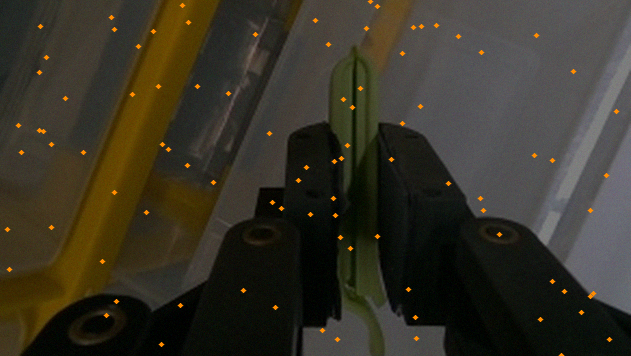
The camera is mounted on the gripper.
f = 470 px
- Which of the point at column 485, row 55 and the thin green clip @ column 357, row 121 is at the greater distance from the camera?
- the point at column 485, row 55
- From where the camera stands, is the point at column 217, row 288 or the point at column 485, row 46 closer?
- the point at column 217, row 288
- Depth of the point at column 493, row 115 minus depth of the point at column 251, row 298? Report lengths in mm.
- about 228 mm
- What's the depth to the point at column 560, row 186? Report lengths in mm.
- about 281 mm
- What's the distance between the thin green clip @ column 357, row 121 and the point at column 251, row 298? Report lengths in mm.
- about 57 mm
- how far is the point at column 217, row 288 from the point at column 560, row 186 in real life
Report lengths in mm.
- about 270 mm
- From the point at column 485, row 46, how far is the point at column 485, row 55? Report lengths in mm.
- about 6 mm
